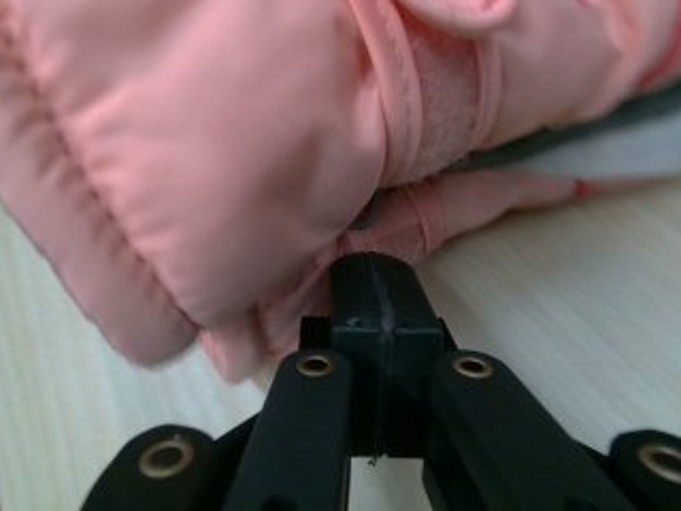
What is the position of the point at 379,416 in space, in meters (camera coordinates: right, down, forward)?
(0.007, 0.027, 0.078)

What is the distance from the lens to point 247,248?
75mm

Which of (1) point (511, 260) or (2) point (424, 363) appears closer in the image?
(2) point (424, 363)

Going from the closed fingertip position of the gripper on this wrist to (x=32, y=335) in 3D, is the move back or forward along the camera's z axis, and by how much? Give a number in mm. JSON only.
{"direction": "forward", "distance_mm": 30}

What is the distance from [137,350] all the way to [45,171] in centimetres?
3.2

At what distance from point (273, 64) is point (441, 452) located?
7.2 cm

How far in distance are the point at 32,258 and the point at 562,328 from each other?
6.60 inches

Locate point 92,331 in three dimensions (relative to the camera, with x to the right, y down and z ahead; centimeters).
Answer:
(-7.7, 2.3, 13.9)

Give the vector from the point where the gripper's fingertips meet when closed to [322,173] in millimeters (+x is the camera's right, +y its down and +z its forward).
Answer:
(-7, -21, -29)

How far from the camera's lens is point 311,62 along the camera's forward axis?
8.6 centimetres

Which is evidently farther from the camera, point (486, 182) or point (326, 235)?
point (486, 182)

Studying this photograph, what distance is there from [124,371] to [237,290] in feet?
0.24

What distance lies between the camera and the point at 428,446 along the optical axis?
0.248ft

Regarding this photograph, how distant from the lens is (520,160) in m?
0.13

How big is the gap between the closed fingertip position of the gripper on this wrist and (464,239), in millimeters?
34

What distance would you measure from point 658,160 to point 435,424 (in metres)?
0.10

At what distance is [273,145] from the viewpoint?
0.284ft

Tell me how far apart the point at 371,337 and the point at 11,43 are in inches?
2.75

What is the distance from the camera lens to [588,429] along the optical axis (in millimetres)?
105

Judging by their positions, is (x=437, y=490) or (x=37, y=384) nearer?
(x=437, y=490)

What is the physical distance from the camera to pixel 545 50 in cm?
10.1

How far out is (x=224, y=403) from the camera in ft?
0.37

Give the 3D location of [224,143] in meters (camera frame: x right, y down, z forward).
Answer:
(-0.022, -0.021, 0.085)

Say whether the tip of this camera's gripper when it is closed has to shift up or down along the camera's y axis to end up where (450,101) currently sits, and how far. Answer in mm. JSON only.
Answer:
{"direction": "up", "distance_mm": 40}

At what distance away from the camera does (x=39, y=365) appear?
0.14 meters
